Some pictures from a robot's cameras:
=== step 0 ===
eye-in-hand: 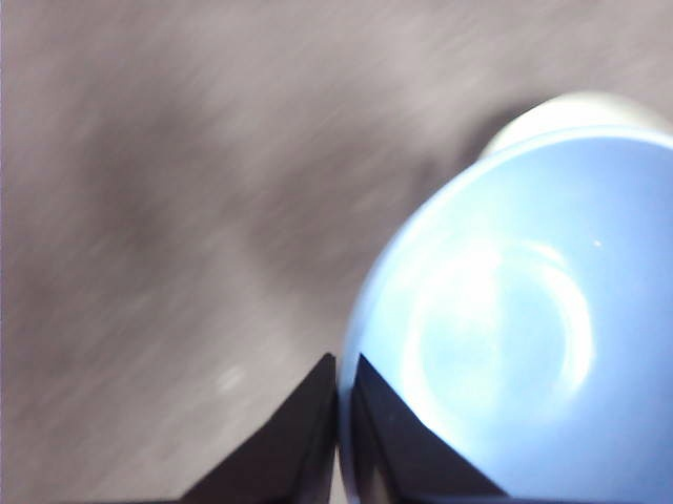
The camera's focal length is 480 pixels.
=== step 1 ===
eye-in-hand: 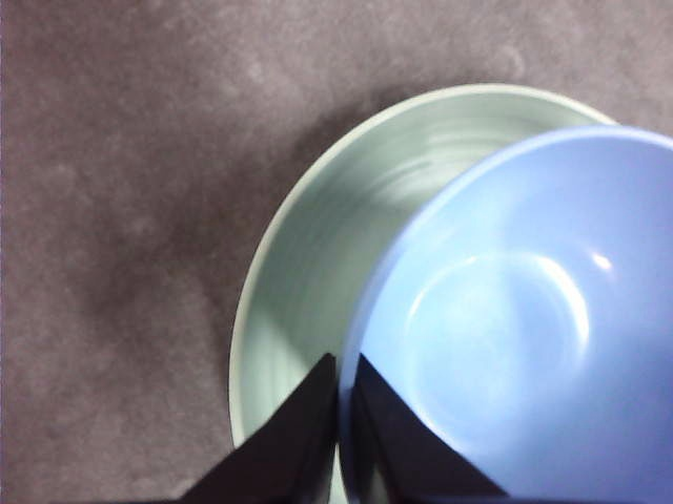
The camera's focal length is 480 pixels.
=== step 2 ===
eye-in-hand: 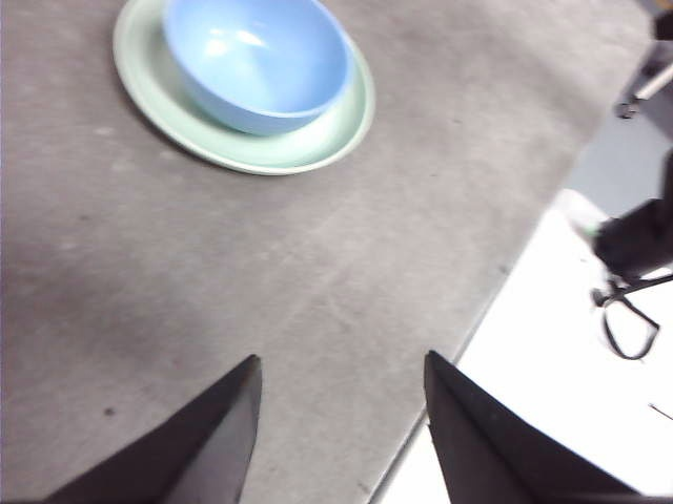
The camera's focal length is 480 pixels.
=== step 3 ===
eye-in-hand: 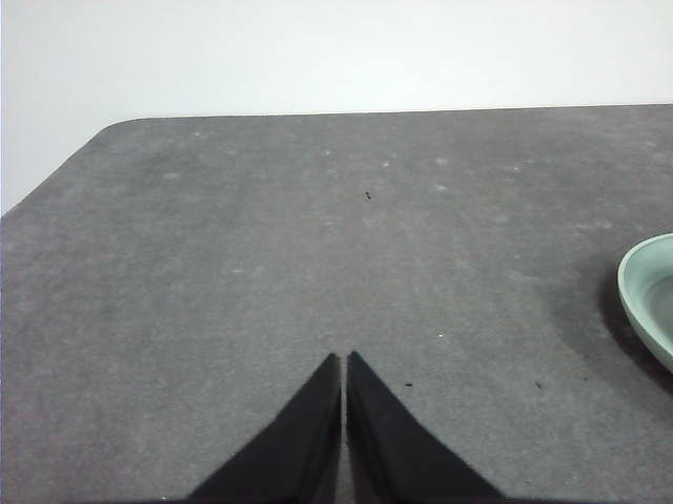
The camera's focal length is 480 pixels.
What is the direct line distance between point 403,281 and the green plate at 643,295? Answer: 16.2 centimeters
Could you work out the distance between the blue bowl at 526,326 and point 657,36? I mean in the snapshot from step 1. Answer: 16.6 centimeters
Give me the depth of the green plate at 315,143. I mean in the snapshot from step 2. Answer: 39.7 centimeters
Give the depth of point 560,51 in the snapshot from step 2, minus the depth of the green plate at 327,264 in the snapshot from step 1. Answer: 44.1 centimeters
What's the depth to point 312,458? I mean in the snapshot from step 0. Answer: 8.2 centimeters
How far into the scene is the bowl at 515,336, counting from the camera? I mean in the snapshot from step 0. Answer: 16.3 centimeters
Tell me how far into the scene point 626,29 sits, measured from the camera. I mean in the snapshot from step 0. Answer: 39.8 centimeters
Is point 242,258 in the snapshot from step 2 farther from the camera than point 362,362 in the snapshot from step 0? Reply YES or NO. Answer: YES
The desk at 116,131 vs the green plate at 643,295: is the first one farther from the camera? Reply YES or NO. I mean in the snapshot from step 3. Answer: YES
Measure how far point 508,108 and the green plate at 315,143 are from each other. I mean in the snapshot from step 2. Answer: 24.7 centimeters
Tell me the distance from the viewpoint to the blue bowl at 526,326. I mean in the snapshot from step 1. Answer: 16.7 centimeters
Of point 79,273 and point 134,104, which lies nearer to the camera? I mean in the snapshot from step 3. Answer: point 79,273
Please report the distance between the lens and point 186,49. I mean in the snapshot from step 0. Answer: 28.7 centimeters
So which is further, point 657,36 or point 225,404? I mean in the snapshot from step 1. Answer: point 657,36
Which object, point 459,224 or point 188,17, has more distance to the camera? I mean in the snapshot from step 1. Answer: point 188,17
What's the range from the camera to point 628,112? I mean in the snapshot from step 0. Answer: 37.7 centimeters
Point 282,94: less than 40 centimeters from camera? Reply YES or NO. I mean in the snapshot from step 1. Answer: YES
